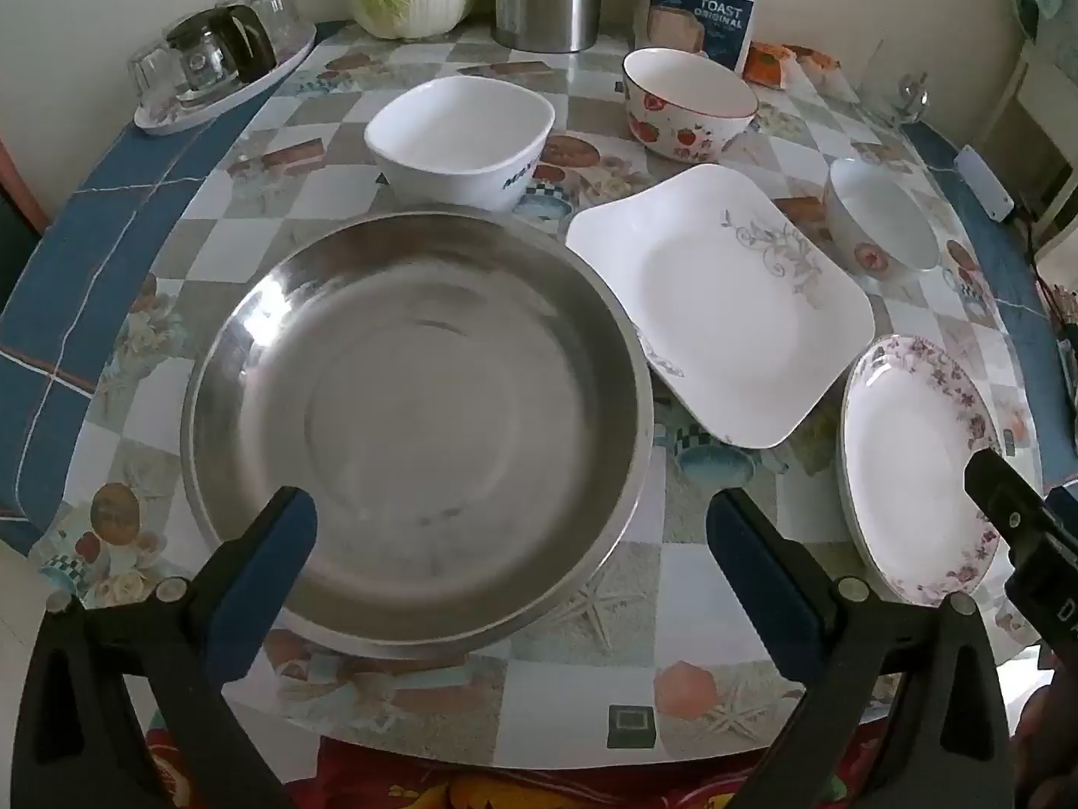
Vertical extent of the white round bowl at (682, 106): 61mm.
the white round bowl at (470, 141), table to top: 62mm.
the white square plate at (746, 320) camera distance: 260mm.
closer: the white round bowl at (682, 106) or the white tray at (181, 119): The white round bowl.
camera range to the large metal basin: 240mm.
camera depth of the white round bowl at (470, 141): 322mm.
